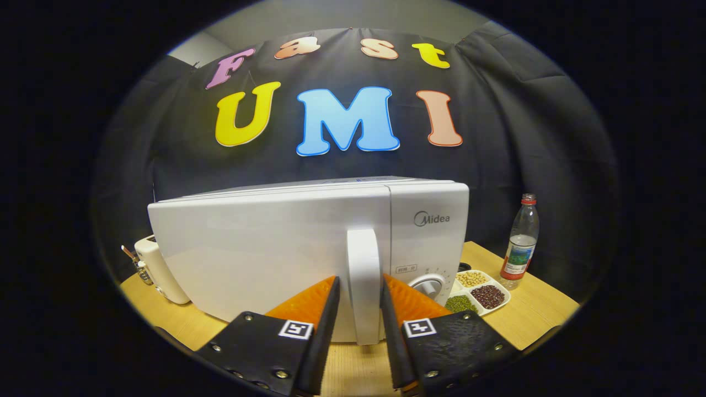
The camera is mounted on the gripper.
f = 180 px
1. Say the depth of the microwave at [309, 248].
12.6 cm
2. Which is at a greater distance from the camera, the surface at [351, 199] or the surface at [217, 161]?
The surface at [217, 161]
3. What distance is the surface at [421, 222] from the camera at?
12.9 cm
